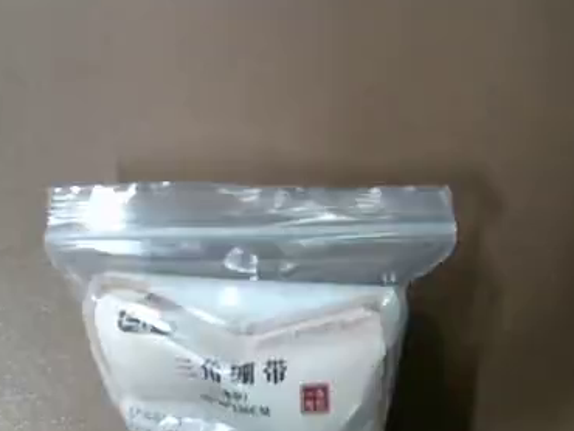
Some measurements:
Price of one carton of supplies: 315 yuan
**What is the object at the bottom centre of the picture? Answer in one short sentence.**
It is a clear zip-top plastic bag holding a folded white bandage.

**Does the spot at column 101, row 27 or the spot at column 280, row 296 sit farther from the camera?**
spot at column 101, row 27

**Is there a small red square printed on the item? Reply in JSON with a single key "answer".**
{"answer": "yes"}

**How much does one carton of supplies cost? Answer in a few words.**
315 yuan

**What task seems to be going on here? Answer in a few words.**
Possibly picking up a packaged item

